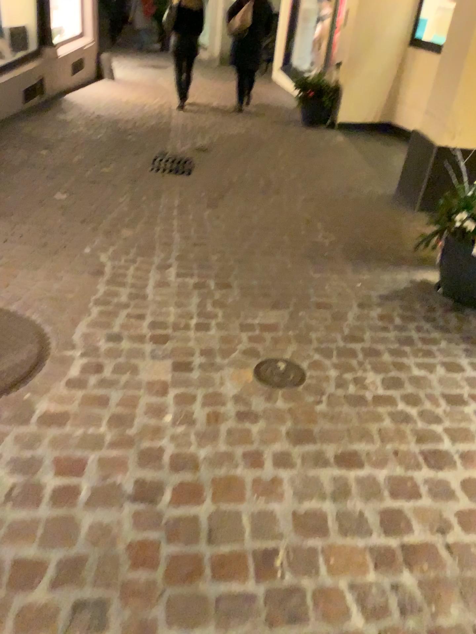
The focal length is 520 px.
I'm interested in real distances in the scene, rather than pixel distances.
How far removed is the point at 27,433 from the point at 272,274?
156 centimetres

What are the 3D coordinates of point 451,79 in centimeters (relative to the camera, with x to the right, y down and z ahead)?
(152, -164, 372)

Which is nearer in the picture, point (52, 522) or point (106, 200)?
point (52, 522)

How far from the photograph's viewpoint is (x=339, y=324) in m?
2.42

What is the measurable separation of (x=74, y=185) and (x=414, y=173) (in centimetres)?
253

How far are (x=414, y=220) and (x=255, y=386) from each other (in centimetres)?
243

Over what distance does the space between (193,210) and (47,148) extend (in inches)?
71.8

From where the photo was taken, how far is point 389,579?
130 centimetres

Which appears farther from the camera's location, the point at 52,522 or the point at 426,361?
the point at 426,361

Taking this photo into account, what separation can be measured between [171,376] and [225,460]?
476 mm

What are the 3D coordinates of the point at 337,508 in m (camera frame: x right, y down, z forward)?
(0.28, 0.56, 1.49)

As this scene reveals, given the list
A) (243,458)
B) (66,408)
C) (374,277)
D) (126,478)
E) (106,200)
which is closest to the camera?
(126,478)

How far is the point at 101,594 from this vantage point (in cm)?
122

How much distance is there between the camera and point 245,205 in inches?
151

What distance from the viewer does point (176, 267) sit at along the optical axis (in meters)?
2.81

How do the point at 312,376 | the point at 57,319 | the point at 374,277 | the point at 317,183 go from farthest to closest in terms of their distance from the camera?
the point at 317,183
the point at 374,277
the point at 57,319
the point at 312,376

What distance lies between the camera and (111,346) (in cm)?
212

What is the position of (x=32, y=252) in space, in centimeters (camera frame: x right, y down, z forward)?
(-109, -31, 279)

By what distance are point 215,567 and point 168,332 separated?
3.70ft

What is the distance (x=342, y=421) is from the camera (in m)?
1.82

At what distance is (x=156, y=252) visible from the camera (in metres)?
2.96

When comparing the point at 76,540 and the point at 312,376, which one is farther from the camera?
the point at 312,376

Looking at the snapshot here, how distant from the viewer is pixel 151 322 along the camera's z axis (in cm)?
231
